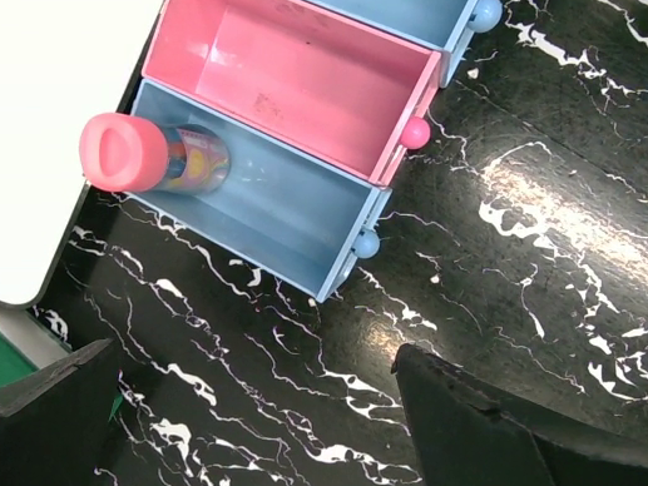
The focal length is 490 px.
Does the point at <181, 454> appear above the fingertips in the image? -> No.
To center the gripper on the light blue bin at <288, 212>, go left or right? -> The light blue bin at <288, 212>? right.
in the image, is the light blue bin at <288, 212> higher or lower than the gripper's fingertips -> The light blue bin at <288, 212> is higher in the image.
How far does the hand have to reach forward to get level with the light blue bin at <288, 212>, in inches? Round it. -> 8 in or so.
